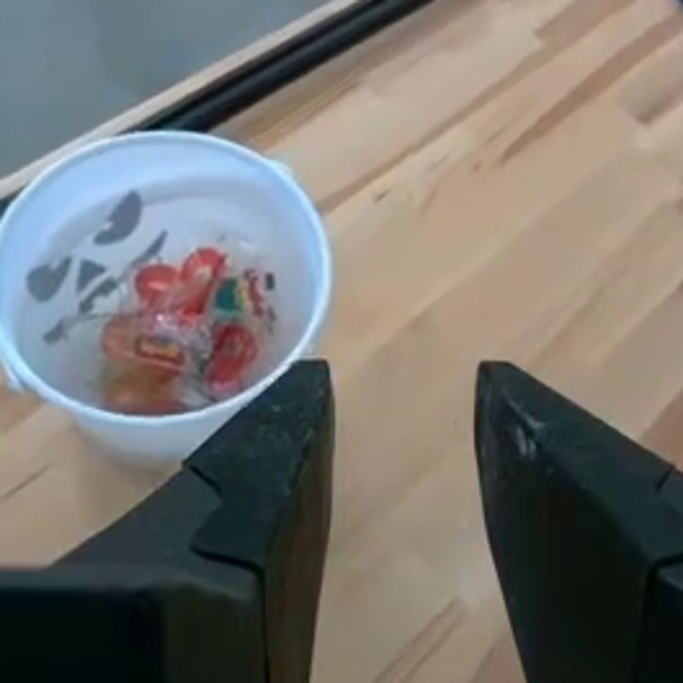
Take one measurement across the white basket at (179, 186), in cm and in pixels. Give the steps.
Real size ≈ 15.0 cm
Edges: (26, 391), (284, 168)
Apparent size = √((284 − 26)² + (391 − 168)²) = 341 px
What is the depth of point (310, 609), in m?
0.087
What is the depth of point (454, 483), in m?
0.446
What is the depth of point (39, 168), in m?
0.527
